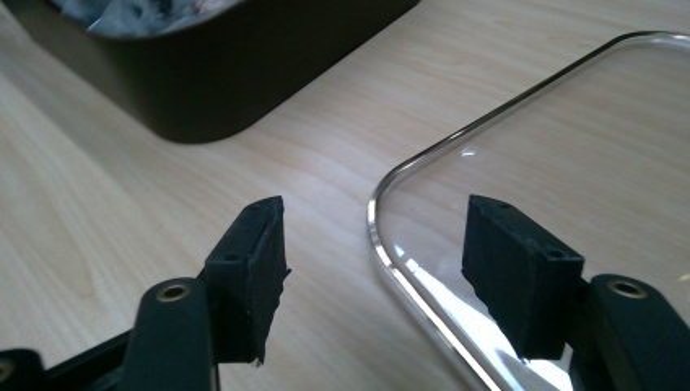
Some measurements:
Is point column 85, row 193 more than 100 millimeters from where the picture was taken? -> Yes.
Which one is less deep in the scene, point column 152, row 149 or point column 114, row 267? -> Point column 114, row 267.
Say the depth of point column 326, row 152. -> 189 millimeters.
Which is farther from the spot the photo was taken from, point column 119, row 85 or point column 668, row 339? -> Point column 119, row 85.
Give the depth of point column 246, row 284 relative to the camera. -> 62 millimeters.
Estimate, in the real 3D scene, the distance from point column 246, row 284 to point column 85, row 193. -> 168 millimeters.
